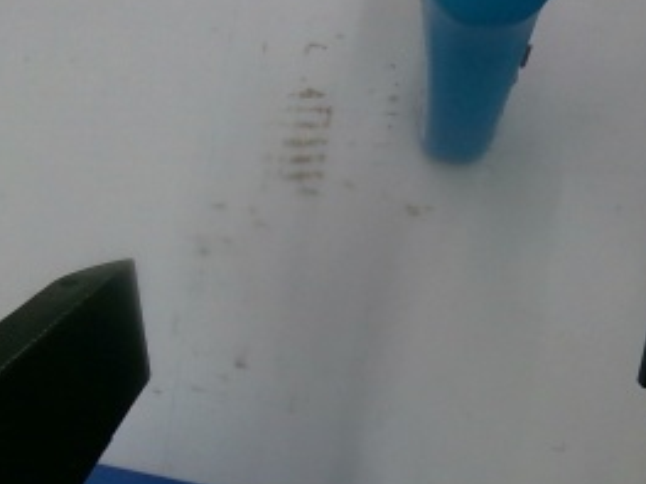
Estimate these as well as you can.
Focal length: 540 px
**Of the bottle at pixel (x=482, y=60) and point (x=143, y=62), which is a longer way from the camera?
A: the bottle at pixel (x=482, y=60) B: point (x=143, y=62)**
B: point (x=143, y=62)

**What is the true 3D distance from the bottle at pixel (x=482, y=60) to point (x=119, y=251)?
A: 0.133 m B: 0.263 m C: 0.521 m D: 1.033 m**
B: 0.263 m

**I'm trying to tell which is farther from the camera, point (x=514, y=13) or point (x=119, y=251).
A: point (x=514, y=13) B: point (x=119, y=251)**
B: point (x=119, y=251)

